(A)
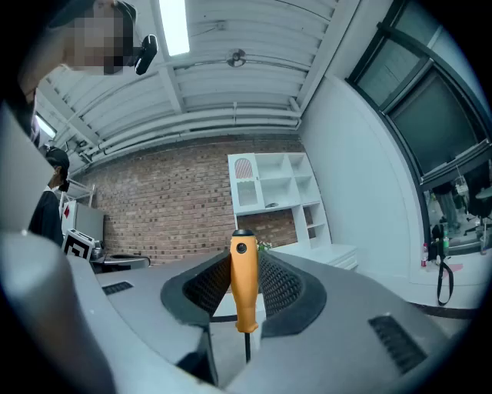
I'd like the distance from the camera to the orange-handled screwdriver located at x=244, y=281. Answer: Approximately 3.8 inches.
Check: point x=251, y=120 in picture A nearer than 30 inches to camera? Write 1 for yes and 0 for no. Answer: 0
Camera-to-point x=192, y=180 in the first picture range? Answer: Close to 57.5 inches.
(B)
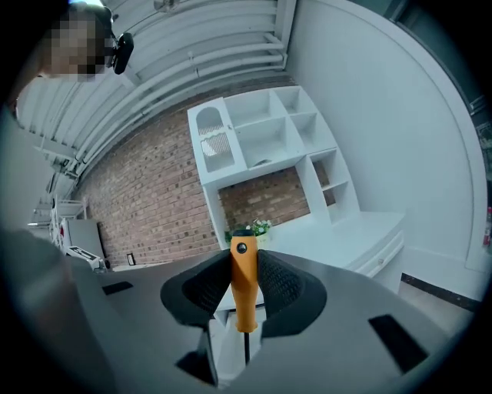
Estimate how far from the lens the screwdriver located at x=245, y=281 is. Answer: The camera is 3.7 inches from the screwdriver located at x=245, y=281.
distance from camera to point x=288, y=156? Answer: Maybe 27.4 inches.
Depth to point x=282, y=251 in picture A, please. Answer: That's 47.6 inches.
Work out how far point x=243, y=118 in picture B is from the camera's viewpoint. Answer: Around 38.1 inches.
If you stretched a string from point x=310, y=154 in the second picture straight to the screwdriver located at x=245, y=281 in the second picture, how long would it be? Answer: Approximately 32.4 inches.
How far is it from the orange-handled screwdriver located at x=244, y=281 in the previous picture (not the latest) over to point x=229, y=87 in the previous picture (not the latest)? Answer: That's roughly 79.6 inches.
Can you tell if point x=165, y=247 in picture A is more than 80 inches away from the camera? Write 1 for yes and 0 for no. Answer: 0
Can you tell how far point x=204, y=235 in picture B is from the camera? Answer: Approximately 38.5 inches.
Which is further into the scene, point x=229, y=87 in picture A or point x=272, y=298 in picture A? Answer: Point x=229, y=87 in picture A is further.
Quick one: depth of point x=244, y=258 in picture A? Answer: Looks like 4.0 inches.
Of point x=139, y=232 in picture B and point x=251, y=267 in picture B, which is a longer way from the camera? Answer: Point x=139, y=232 in picture B, I'd say.
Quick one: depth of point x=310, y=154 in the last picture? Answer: 27.3 inches, roughly.
